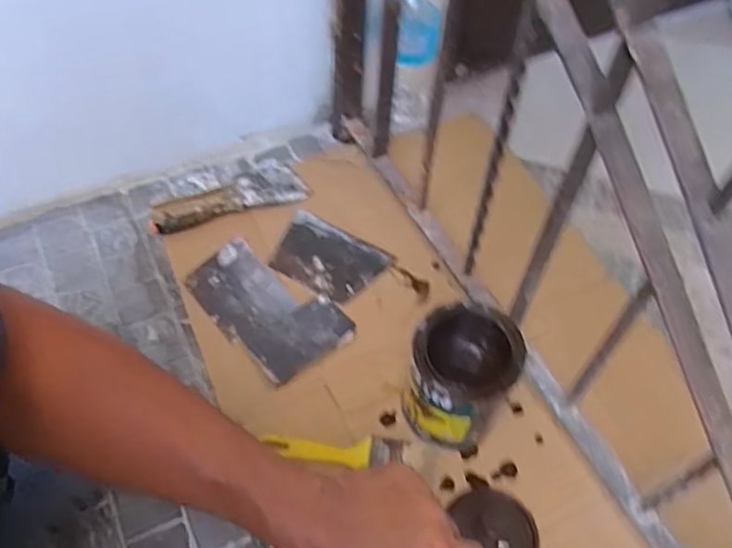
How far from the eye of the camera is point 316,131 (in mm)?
1007

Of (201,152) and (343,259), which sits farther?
(201,152)

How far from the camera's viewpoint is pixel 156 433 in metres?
0.368

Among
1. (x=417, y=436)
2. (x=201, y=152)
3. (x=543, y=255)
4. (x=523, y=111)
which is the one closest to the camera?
(x=543, y=255)

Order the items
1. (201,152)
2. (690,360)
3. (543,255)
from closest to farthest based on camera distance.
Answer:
(690,360) → (543,255) → (201,152)

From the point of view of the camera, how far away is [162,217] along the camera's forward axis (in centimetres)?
82.5

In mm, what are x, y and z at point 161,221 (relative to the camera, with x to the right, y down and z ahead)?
(-267, -68, 821)

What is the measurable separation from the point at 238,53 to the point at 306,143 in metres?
0.207

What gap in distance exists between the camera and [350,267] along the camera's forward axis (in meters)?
0.821

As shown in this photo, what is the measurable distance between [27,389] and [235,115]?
0.642 metres

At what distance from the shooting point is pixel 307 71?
0.886 metres

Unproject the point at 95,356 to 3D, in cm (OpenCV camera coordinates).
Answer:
(-15.4, 4.7, 35.9)

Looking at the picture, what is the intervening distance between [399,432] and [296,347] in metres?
0.155

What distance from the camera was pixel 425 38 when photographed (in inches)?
35.37

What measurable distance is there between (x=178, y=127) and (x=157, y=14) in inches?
7.37

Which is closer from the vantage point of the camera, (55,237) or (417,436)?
(417,436)

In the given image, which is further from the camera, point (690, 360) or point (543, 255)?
point (543, 255)

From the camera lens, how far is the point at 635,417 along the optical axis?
816 mm

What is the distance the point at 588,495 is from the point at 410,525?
0.326 metres

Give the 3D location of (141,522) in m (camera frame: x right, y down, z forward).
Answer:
(-0.223, 0.247, 0.625)

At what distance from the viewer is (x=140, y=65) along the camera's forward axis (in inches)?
30.81

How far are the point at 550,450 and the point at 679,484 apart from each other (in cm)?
16.0

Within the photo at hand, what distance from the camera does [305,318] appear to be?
2.483ft
